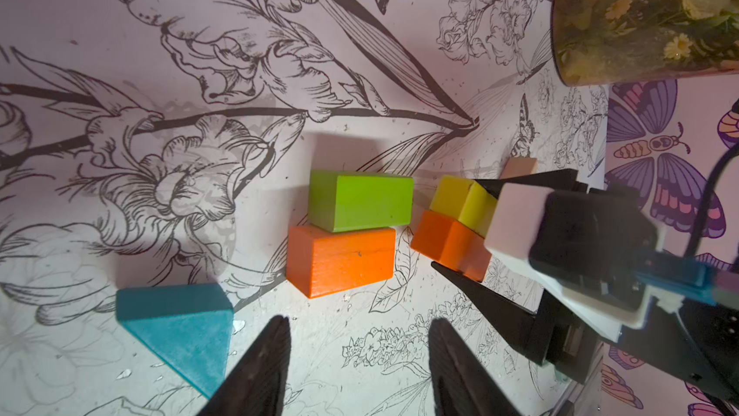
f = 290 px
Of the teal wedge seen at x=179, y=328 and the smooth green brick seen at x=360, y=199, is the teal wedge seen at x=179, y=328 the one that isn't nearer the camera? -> no
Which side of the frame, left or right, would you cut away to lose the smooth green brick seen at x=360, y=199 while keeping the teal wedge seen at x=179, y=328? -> right
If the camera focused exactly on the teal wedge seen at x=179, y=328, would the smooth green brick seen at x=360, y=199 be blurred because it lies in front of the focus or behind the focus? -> behind the focus
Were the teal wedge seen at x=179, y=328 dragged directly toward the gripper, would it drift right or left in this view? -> right
